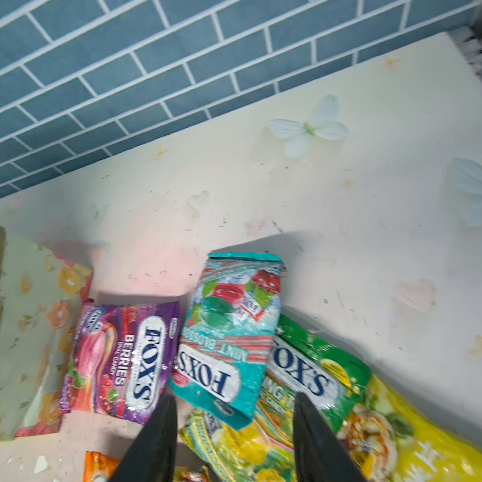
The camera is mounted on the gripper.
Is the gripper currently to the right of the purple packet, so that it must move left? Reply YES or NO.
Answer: YES
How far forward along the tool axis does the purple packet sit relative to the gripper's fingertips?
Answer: 183 millimetres
